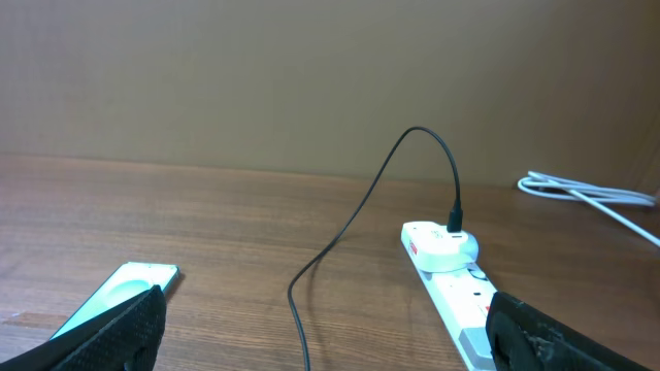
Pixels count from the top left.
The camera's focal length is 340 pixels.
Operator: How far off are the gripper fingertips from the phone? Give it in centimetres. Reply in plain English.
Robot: The gap from the gripper tips to the phone is around 34.0 centimetres.
